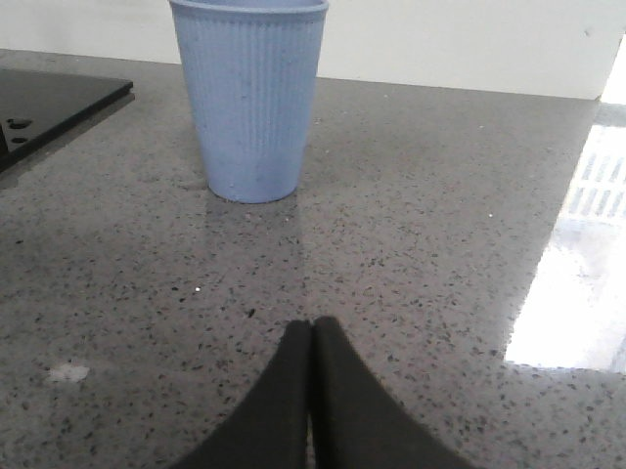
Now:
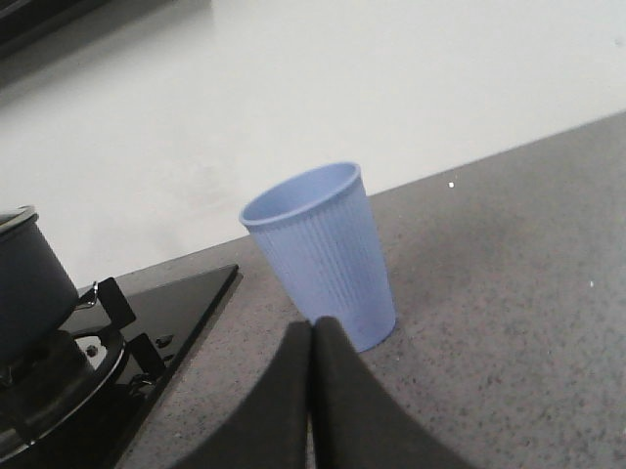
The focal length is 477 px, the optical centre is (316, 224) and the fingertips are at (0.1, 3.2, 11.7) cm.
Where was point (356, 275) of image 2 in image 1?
[279, 117]
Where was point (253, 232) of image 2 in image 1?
[181, 16]
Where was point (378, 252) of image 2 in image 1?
[308, 107]
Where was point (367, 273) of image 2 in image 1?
[290, 121]
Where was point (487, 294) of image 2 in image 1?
[392, 194]
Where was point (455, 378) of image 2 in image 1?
[340, 251]
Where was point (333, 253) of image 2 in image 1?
[265, 80]
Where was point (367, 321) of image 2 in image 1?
[270, 174]
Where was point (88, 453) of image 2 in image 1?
out of view
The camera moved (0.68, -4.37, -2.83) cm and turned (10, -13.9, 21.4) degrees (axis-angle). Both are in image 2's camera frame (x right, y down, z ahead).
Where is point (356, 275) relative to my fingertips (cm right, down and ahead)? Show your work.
In image 1: (279, 117)
Lens distortion: small
Without the rotation = (279, 117) rotated by (-10, 13.9, -21.4) degrees = (372, 199)
Shift in y = 199 - 275 = -76 px
Pixels from centre = 199 - 224 = -25 px
Depth = (focal length * move down - pixels from centre * move ahead) / shift = (477 * (-4.37) - (-25) * (-2.83)) / (-76) = (-2084.49 - 70.75) / (-76) = -2155.24 / (-76) = 28.4 cm
Right of the camera = (x - centre x) * depth / focal length = (356 - 316) * 28.4 / 477 = 2.4 cm
Down from the camera = (y - centre y) * depth / focal length = (275 - 224) * 28.4 / 477 = 3.0 cm
From the fingertips = (right, down, depth) - fingertips = (2.4, 3.0, 28.4) - (0.1, 3.2, 11.7) = (2.3, -0.2, 16.7) cm
Between the fingers? no
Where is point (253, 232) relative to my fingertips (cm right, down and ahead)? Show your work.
In image 1: (181, 16)
Lens distortion: small
Without the rotation = (181, 16) rotated by (-10, 13.9, -21.4) degrees = (257, 151)
Shift in y = 151 - 232 = -81 px
Pixels from centre = 151 - 224 = -73 px
Depth = (focal length * move down - pixels from centre * move ahead) / shift = (477 * (-4.37) - (-73) * (-2.83)) / (-81) = (-2084.49 - 206.59) / (-81) = -2291.08 / (-81) = 28.3 cm
Right of the camera = (x - centre x) * depth / focal length = (253 - 316) * 28.3 / 477 = -3.7 cm
Down from the camera = (y - centre y) * depth / focal length = (232 - 224) * 28.3 / 477 = 0.5 cm
From the fingertips = (right, down, depth) - fingertips = (-3.7, 0.5, 28.3) - (0.1, 3.2, 11.7) = (-3.8, -2.7, 16.6) cm
Between the fingers? no
